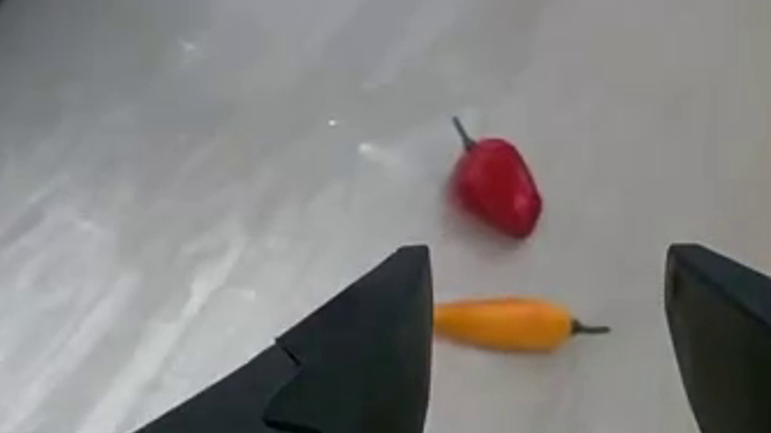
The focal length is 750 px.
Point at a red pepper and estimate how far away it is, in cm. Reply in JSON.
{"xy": [498, 179], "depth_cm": 27.4}
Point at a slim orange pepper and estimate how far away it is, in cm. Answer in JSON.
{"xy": [503, 327], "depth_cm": 26.0}
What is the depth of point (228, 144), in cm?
27.1
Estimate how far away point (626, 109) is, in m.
0.33
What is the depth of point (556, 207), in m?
0.30
